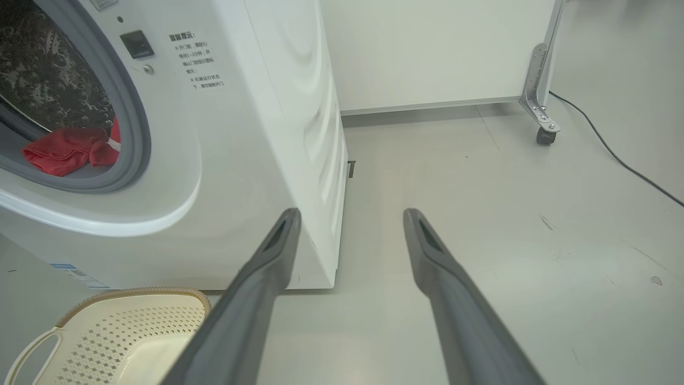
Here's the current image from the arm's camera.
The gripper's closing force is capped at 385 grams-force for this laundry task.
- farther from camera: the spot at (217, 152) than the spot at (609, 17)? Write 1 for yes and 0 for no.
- 0
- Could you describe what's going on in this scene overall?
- A white front-loading washing machine stands on a pale grey floor with red fabric visible in its round opening, and a cream perforated basket sits in front of it. Two grey gripper fingers reach in from the bottom of the view. Behind, there is a white panel on a wheeled metal foot, with a black cable running along the floor nearby.
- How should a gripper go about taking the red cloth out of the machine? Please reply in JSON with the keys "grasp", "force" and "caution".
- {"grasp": "pinch a loose fold of the fabric", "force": "gentle but firm enough that it does not slip", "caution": "pull it out slowly and avoid catching it on the rim of the opening"}
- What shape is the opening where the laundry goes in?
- The opening is round.
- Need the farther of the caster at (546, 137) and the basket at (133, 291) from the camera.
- The caster.
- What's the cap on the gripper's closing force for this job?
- 385 grams-force
